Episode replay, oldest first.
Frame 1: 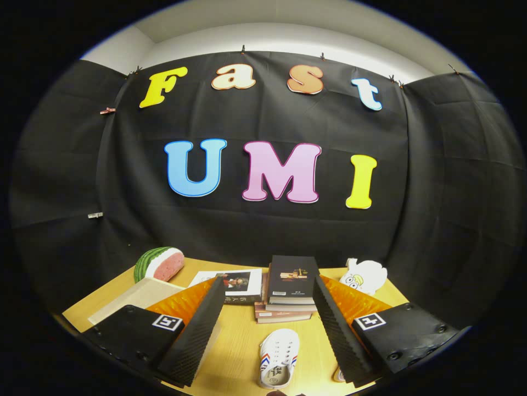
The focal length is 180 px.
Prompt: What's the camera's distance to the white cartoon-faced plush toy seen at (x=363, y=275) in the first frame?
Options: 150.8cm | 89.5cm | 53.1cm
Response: 53.1cm

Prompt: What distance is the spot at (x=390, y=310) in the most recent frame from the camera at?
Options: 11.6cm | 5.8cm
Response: 5.8cm

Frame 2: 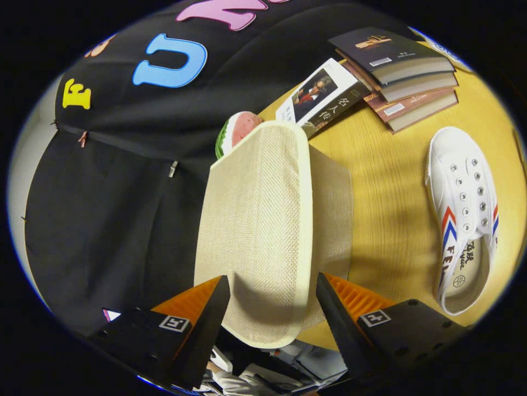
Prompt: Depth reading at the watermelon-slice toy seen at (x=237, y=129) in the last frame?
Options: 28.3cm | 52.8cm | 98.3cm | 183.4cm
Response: 52.8cm

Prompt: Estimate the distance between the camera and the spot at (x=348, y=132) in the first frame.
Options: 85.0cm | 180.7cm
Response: 85.0cm

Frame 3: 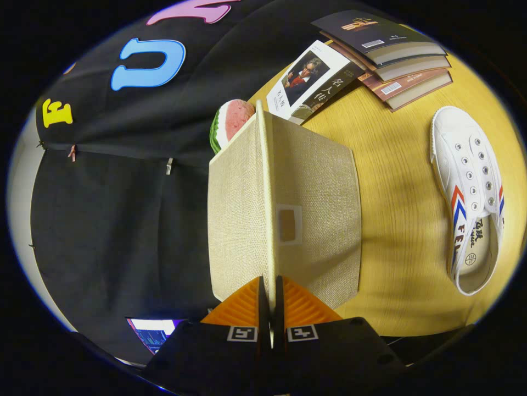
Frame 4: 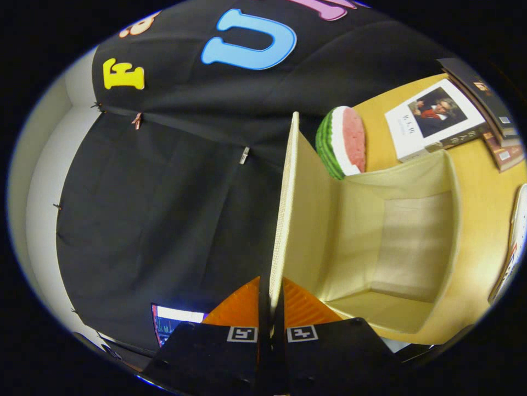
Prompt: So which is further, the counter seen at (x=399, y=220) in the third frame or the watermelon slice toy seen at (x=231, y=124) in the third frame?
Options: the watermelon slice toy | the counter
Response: the watermelon slice toy

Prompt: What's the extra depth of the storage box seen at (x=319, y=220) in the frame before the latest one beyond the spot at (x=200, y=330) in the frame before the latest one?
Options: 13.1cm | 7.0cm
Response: 13.1cm

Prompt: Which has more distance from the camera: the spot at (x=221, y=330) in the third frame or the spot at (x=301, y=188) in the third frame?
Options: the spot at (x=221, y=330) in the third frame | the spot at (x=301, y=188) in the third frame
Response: the spot at (x=301, y=188) in the third frame

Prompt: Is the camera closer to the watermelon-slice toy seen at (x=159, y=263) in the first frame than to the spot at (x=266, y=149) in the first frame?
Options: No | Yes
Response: Yes

